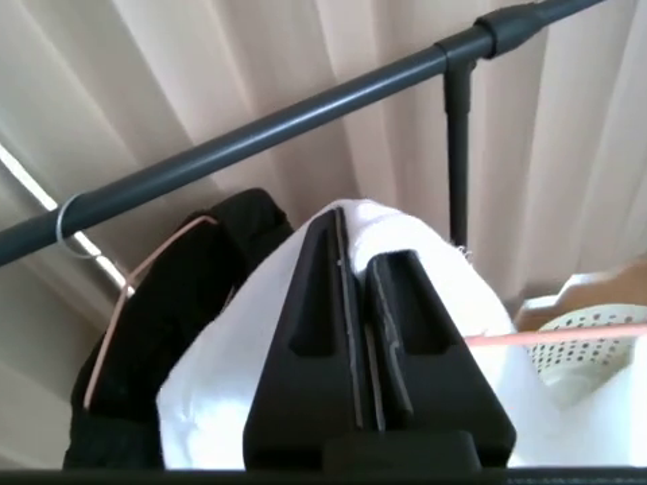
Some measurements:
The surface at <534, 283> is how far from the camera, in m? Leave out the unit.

1.102

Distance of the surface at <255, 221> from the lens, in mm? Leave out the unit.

501

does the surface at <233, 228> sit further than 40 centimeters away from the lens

Yes.

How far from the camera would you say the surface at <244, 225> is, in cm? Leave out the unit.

48.8

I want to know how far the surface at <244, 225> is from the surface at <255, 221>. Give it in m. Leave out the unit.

0.017

